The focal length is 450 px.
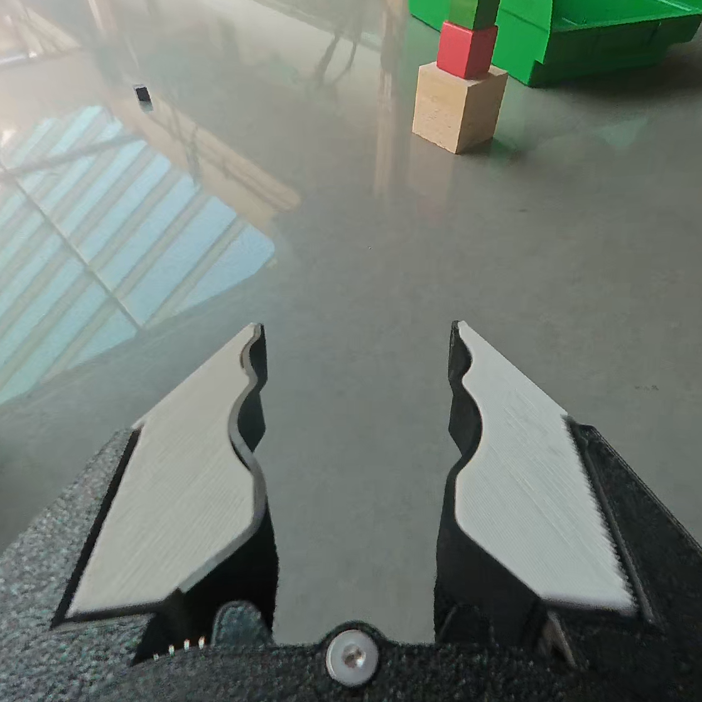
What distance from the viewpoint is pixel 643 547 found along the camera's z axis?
66 mm

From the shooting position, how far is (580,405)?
21.6 cm

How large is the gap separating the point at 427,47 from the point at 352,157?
0.278 meters

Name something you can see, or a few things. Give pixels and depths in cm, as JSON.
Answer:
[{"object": "larger pale wooden block", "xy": [459, 107], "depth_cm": 35.6}, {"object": "red cube", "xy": [466, 50], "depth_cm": 33.7}, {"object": "glossy grey worktop", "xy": [236, 71], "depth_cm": 48.8}, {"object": "small green cube", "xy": [475, 1], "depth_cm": 31.8}]

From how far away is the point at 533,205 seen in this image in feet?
1.086

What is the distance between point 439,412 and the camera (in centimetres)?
21.4

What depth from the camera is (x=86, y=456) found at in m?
0.199

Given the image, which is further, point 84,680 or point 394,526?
point 394,526

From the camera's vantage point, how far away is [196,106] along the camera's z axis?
433 mm

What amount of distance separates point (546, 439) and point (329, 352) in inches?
6.32

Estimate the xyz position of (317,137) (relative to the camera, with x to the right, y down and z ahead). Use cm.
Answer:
(-2.7, -18.1, 39.5)

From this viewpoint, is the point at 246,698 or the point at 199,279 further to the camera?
the point at 199,279

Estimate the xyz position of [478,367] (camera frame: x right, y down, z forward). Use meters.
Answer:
(0.032, 0.005, 0.111)

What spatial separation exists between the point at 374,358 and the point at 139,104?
367 millimetres

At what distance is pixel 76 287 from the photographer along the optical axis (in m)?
0.271

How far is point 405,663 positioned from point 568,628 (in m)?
0.023

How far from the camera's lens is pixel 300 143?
388 millimetres

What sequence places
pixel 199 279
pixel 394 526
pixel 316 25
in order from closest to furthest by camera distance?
pixel 394 526 < pixel 199 279 < pixel 316 25
